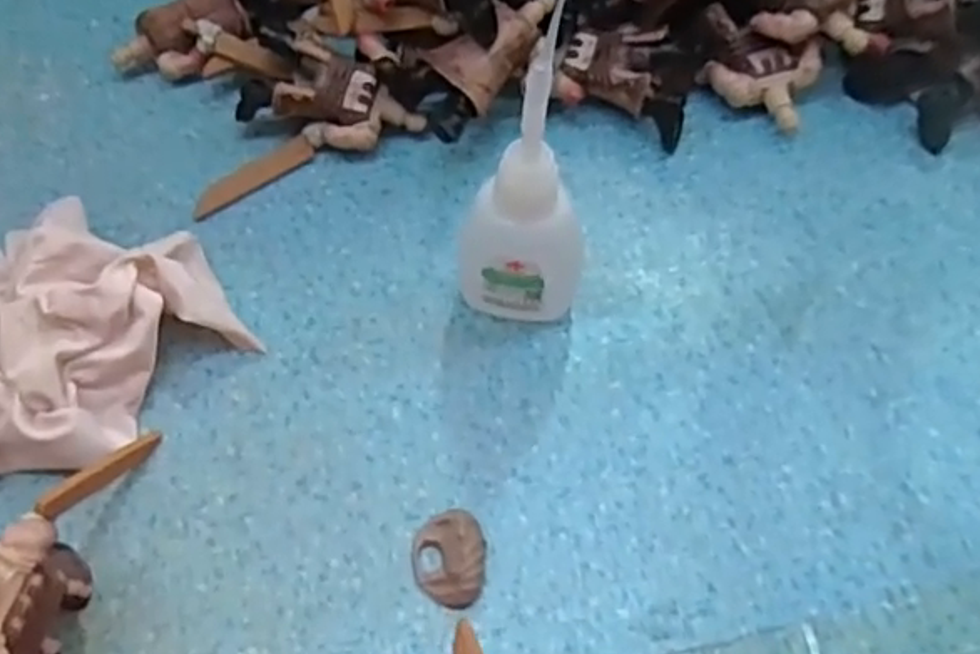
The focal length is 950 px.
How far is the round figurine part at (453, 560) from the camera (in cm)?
24.8
